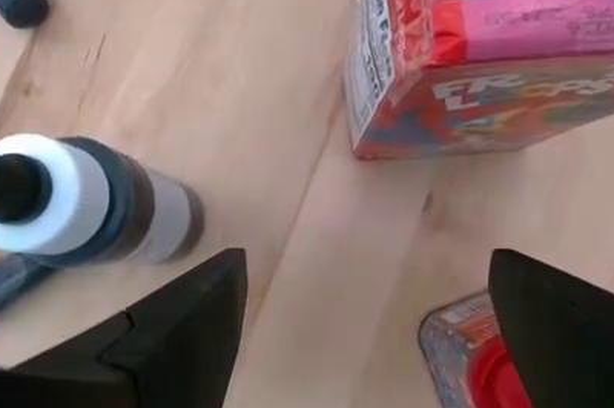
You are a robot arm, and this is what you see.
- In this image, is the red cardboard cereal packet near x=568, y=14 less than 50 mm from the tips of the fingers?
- no
